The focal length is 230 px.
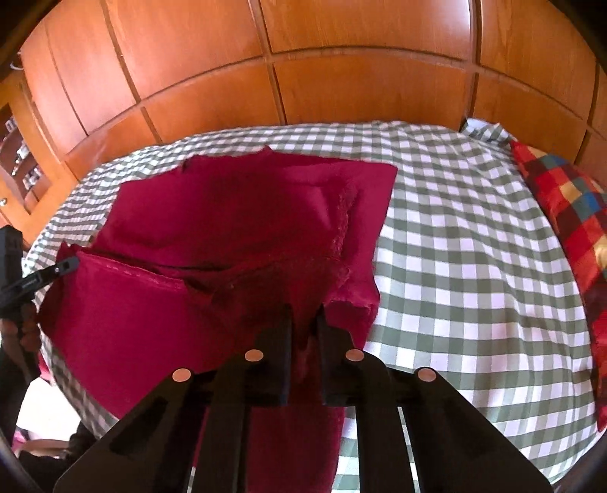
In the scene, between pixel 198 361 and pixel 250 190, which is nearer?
pixel 198 361

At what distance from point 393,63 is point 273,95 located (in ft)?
0.806

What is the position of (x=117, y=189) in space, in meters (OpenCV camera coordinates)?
(-0.433, -0.150, 0.407)

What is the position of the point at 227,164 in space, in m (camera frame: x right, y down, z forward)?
(-0.102, -0.118, 0.287)

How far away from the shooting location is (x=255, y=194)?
24.1cm

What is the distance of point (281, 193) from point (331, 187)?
0.050 meters

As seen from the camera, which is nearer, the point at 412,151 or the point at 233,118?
the point at 412,151

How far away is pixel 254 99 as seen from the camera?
413 mm

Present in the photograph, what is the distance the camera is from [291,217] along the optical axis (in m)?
0.214

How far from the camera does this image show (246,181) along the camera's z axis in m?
0.255

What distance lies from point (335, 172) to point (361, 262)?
10.8 cm

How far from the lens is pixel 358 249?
18.9 centimetres

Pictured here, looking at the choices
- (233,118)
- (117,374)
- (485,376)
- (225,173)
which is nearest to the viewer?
(485,376)

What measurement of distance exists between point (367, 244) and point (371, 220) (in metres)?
0.027

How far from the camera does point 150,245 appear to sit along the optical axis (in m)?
0.232

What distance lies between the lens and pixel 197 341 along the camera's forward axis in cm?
16.6

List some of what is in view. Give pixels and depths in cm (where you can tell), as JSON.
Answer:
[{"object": "red multicoloured checked pillow", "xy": [569, 212]}, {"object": "bedspread", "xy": [474, 266], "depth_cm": 17.9}]

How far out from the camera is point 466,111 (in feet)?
1.040
